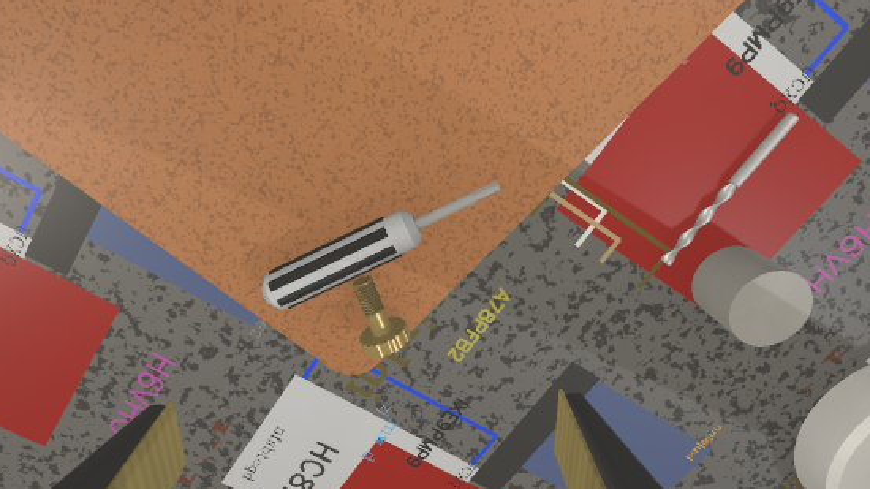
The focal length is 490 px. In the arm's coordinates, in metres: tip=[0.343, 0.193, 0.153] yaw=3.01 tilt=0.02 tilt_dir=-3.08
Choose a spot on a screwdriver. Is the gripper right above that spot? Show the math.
Screwdriver: pixel (355, 253)
Where the gripper would land: (387, 251)
Offset right in the image: about -0.012 m
Offset up in the image: about -0.002 m
Image right, in the arm's axes = (cos(yaw), sin(yaw)) = (cos(3.01), sin(3.01)) = (-0.991, 0.131)
Image up, in the arm's axes = (-sin(yaw), cos(yaw)) = (-0.131, -0.991)
Move = offset right * image right + offset up * image up = -0.012 * (-0.991, 0.131) + (-0.002) * (-0.131, -0.991) = (0.012, 0.000) m
Target = tip + move = (0.343, 0.193) + (0.012, 0.000) = (0.355, 0.193) m
Distance to move = sqrt(0.012^2 + 0.000^2) = 0.012 m
Lined up (within 0.02 m)? 0.012 < 0.02, so yes
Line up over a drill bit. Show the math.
Drill bit: pixel (734, 182)
Where the gripper would land: (387, 251)
Offset right in the image: about 0.130 m
Offset up in the image: about 0.018 m
Image right, in the arm's axes = (cos(yaw), sin(yaw)) = (cos(3.01), sin(3.01)) = (-0.991, 0.131)
Image up, in the arm's axes = (-sin(yaw), cos(yaw)) = (-0.131, -0.991)
Move = offset right * image right + offset up * image up = 0.130 * (-0.991, 0.131) + 0.018 * (-0.131, -0.991) = (-0.131, -0.001) m
Target = tip + move = (0.343, 0.193) + (-0.131, -0.001) = (0.212, 0.192) m
Distance to move = sqrt((-0.131)^2 + (-0.001)^2) = 0.131 m
Lined up already (within 0.02 m)? 0.131 >= 0.02, so no
